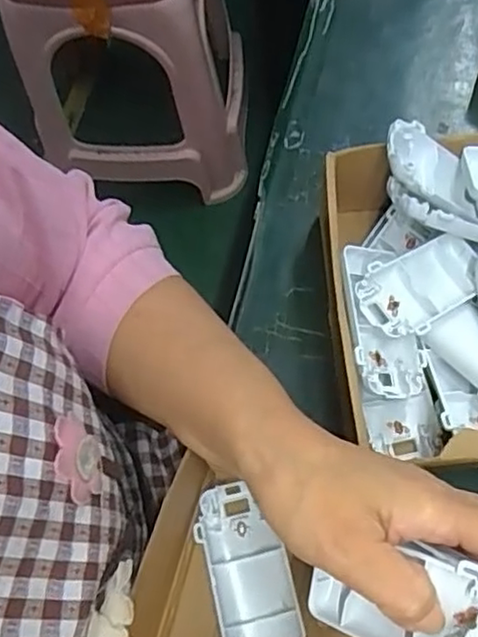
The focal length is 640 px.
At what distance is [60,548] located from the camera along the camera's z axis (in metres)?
0.276

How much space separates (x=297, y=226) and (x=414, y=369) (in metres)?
0.148

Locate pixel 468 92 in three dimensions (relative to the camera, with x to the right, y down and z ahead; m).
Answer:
(0.182, -0.178, 0.502)

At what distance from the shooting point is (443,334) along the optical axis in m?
0.390

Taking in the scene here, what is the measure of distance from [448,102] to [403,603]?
0.398 metres

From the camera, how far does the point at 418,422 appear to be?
397 millimetres

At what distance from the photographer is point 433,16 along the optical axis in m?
0.545

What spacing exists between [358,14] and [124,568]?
47.7 cm

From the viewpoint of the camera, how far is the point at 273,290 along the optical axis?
0.456 meters

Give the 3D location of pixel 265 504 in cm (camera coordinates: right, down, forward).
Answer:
(1.2, 8.0, 27.3)

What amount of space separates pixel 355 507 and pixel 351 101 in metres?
0.353

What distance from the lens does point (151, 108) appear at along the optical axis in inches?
57.68

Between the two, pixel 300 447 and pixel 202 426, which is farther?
pixel 202 426

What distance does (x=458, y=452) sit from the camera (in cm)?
32.6

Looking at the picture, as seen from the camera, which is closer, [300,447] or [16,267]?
[300,447]

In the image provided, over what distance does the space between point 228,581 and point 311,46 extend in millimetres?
421

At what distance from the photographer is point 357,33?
1.750ft

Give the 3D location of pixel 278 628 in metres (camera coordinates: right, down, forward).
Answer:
(0.023, 0.176, 0.358)

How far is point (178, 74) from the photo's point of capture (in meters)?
1.070

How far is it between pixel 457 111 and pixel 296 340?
0.757ft
